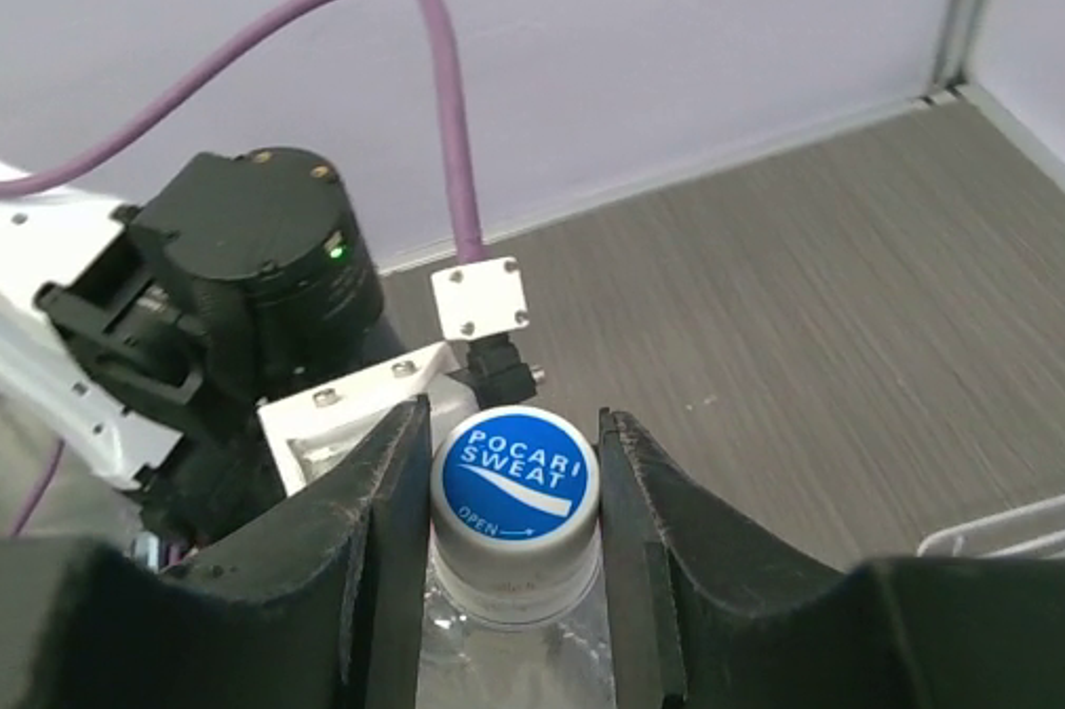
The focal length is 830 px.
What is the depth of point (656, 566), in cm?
8.9
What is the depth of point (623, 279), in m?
0.744
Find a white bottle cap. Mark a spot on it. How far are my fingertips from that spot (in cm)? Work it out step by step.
Where the fingertips would meet: pixel (519, 428), depth ~ 14.9 cm
White bottle cap: pixel (515, 471), depth ~ 13.5 cm
Ahead = object depth - fingertip depth = 13.5 - 14.9 = -1.4 cm
Right of the fingertips ~ 0.0 cm
Down from the fingertips ~ 0.5 cm
Straight-line distance = sqrt(ahead**2 + right**2 + down**2) = sqrt((-1.4)**2 + 0.0**2 + 0.5**2) = 1.5 cm
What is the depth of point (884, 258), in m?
0.708
